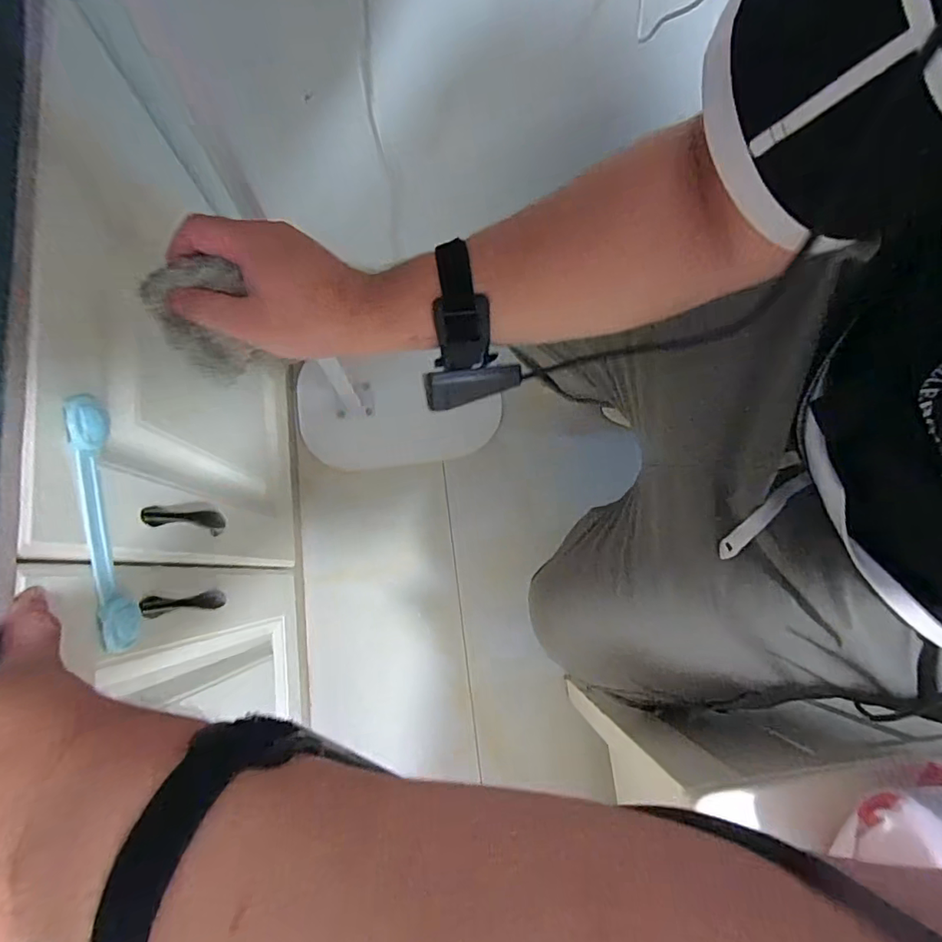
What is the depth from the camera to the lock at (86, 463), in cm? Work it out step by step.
Edges: (81, 394), (124, 651)
Physical size across the line of sight: about 16.3 cm
Size in pixels = sqrt((124 - 81)^2 + (651 - 394)^2) = 261 px
Focal length: about 520 px
Depth = focal length * physical size / size in pixels = 520 * 16.3 / 261 = 32.5 cm
